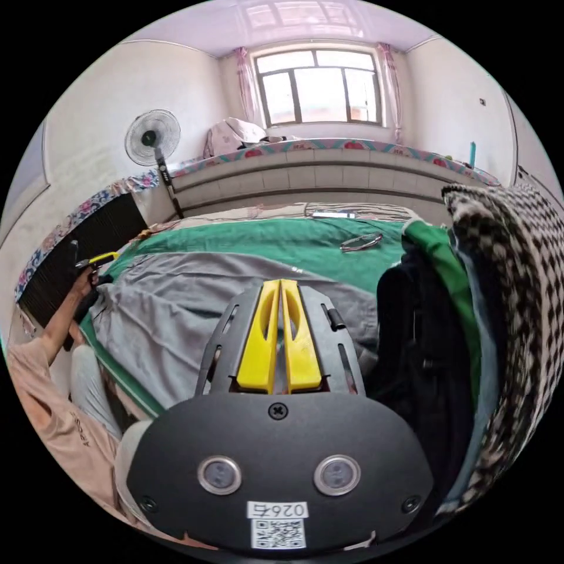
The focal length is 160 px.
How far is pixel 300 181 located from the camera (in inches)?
54.13

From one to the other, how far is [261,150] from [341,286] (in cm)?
149.9

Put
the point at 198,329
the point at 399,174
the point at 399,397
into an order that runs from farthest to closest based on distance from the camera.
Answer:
the point at 399,174, the point at 198,329, the point at 399,397

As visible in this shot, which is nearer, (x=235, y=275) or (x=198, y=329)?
(x=198, y=329)

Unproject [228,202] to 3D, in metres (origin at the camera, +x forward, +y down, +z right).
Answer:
(1.621, -0.913, -0.618)

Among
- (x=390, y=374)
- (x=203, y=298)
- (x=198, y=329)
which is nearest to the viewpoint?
(x=390, y=374)

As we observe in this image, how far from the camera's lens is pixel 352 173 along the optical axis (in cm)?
120.3

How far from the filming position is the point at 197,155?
6.211ft

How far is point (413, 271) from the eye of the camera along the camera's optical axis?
0.660ft

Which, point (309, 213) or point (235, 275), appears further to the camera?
point (309, 213)

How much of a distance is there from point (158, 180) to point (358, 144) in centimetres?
207.3

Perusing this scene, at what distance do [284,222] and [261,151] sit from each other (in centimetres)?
109.2

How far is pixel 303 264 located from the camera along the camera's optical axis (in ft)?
1.692

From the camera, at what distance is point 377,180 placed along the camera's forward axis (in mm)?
1182

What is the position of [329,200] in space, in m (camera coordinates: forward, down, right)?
(1.433, -0.824, 0.436)

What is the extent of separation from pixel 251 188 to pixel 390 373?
1.786 metres

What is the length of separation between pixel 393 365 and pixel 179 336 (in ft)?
1.524

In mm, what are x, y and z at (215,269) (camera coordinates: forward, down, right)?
(547, -58, -242)

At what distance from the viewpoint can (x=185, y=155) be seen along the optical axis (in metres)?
1.687

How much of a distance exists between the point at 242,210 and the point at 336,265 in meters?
0.764

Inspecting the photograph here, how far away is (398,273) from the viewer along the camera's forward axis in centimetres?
21.4

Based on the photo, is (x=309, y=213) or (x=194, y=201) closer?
(x=309, y=213)

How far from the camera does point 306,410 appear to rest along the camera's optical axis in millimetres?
45
